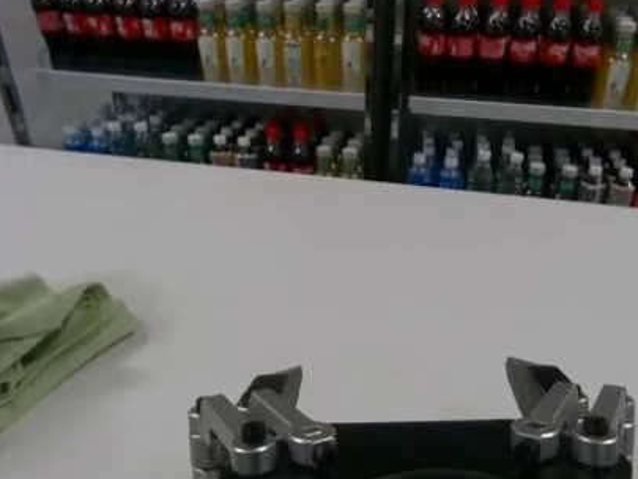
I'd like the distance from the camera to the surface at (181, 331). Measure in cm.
About 40.4cm.

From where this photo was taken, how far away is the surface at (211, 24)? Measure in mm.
About 1355mm.

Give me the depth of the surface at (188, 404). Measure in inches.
Depth: 13.4in.

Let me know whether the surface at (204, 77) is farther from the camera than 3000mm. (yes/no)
no

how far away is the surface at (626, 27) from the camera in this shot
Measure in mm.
That's 1095mm.

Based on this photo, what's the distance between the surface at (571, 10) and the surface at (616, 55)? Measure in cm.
Approximately 14.7cm.

